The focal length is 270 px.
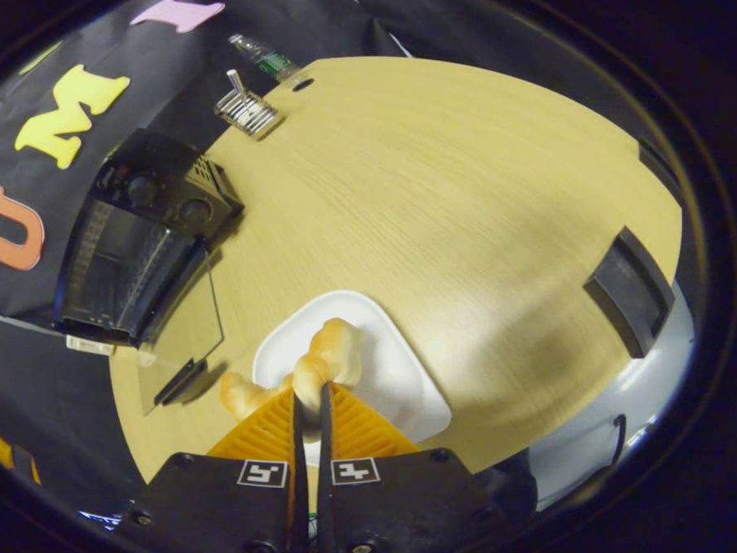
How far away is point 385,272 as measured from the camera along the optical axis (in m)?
0.188

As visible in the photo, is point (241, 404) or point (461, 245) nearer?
point (241, 404)

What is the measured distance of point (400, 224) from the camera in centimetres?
19.5

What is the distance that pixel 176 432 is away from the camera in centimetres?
23.2

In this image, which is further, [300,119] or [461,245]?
[300,119]

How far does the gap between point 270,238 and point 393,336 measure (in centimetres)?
17.0

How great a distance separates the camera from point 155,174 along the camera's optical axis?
0.168m

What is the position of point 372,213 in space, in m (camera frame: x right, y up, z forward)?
(0.005, 0.057, 0.208)

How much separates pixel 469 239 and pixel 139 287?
1.290 ft

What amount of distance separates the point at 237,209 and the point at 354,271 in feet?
0.626

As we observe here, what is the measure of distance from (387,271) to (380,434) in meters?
0.125

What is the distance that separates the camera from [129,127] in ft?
1.153

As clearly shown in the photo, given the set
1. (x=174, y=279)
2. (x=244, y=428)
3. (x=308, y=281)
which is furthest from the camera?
(x=174, y=279)

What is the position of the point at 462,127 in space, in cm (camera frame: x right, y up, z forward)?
(9.6, 15.1, 19.5)

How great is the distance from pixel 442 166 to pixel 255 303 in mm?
219

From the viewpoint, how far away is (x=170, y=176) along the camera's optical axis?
0.182 meters

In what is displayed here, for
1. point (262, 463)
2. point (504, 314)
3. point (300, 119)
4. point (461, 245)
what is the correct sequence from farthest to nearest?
1. point (300, 119)
2. point (461, 245)
3. point (504, 314)
4. point (262, 463)

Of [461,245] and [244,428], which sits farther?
[461,245]

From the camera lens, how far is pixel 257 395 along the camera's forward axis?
121 millimetres

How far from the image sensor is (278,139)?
31.8 cm

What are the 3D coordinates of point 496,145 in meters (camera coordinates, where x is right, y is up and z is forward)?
(0.116, 0.122, 0.177)

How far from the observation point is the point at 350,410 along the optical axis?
0.338ft
